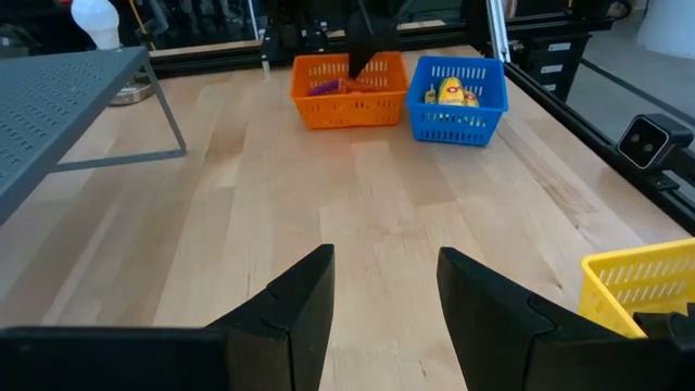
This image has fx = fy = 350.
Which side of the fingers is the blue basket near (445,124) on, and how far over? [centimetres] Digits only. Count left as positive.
-10.0
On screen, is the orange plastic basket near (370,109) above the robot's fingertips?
yes
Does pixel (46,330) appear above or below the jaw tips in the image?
below
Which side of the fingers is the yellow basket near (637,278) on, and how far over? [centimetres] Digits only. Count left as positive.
-19.1
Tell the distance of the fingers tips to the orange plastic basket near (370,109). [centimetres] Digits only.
37.2
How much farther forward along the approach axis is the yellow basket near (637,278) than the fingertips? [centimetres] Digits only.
11.4
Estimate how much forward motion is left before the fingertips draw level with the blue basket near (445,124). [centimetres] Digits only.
31.9
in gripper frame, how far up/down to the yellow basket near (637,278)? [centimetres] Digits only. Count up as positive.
-8.1
